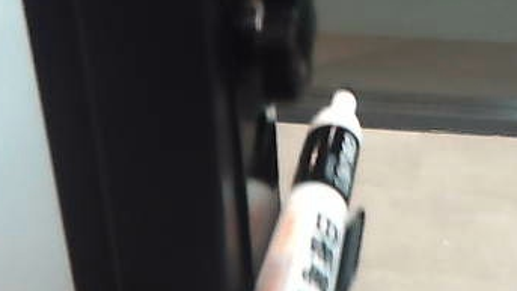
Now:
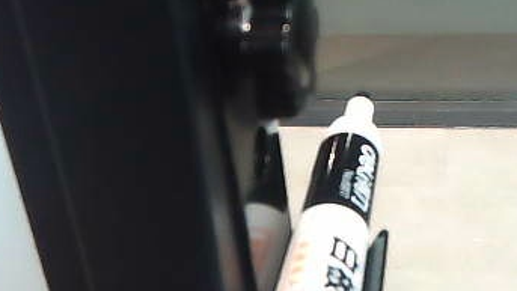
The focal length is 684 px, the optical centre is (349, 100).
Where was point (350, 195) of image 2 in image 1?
[333, 177]
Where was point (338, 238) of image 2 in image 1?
[321, 214]
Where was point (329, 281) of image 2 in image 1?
[312, 249]
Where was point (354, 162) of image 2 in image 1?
[338, 148]
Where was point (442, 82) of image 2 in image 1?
[420, 85]
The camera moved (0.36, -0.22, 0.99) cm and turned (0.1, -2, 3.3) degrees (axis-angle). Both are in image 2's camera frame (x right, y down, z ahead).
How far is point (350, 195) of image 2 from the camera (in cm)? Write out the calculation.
Match in image 1: (333, 177)
Lens distortion: small
Without the rotation = (333, 177) rotated by (-0.1, 2, -3.3) degrees = (361, 178)
Disparity in y = 178 − 195 = -17 px
Pixels from centre = 178 − 100 = 78 px
Depth = (focal length × move down − pixels from centre × move ahead) / disparity = (684 × (-0.22) − 78 × 0.99) / (-17) = (-150.48 − 77.22) / (-17) = -227.7 / (-17) = 13.4 cm
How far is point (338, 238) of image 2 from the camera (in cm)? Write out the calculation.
Match in image 1: (321, 214)
Lens distortion: small
Without the rotation = (321, 214) rotated by (-0.1, 2, -3.3) degrees = (352, 216)
Disparity in y = 216 − 238 = -22 px
Pixels from centre = 216 − 100 = 116 px
Depth = (focal length × move down − pixels from centre × move ahead) / disparity = (684 × (-0.22) − 116 × 0.99) / (-22) = (-150.48 − 114.84) / (-22) = -265.32 / (-22) = 12.1 cm
